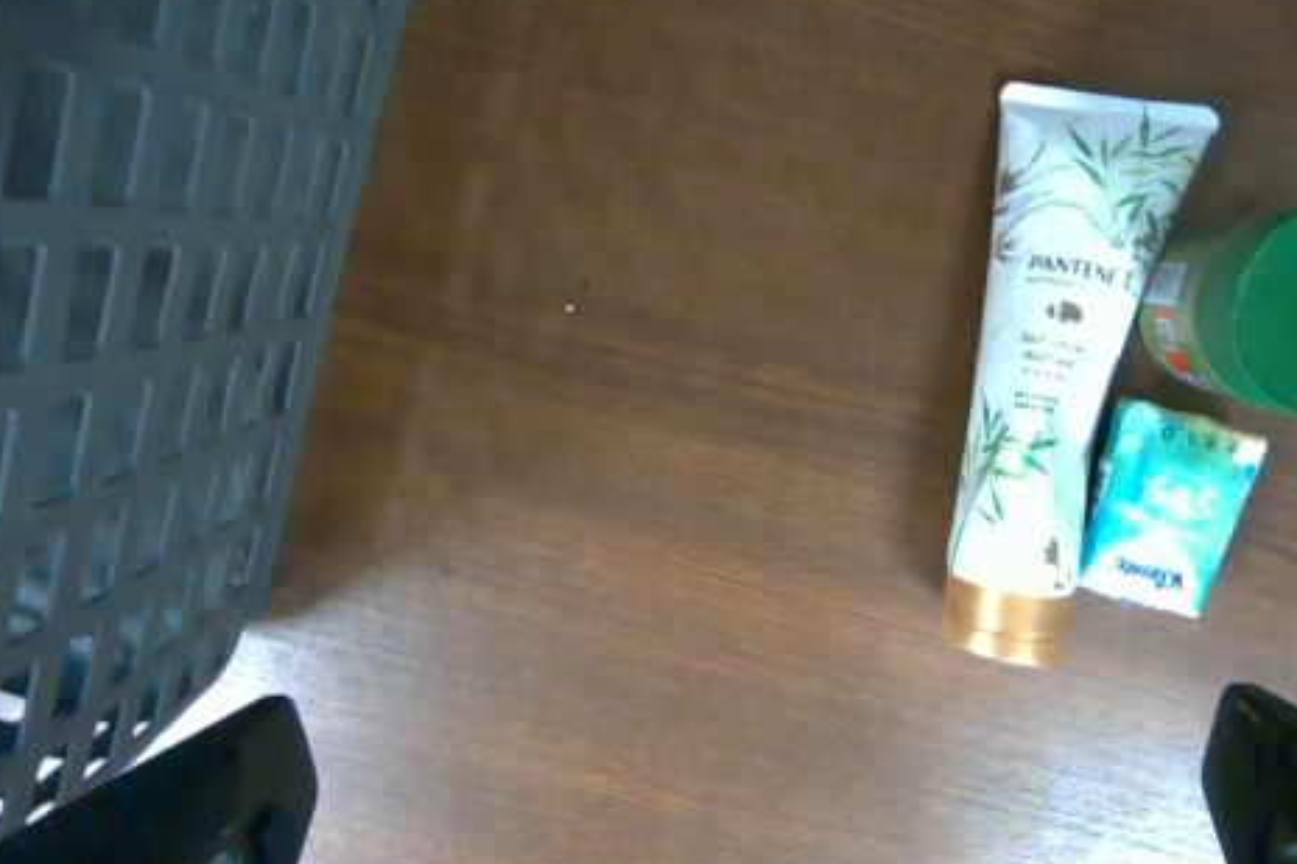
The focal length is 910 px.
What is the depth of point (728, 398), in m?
0.37
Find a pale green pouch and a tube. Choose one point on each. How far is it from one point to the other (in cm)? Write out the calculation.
Pale green pouch: at (1183, 462), depth ≈ 33.5 cm
Tube: at (1102, 152), depth ≈ 32.6 cm
Difference in the image plane ≈ 11.7 cm
Depth difference = 33.5 - 32.6 = 0.9 cm
Distance = √(difference in the image plane² + depth difference²) = √(11.7² + 0.9²) = 11.7 cm
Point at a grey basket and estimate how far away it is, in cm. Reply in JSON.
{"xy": [132, 60], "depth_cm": 19.6}
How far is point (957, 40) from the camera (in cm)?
34.5
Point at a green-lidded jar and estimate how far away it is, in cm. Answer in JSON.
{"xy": [1295, 317], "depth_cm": 27.4}
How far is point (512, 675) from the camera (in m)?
0.39
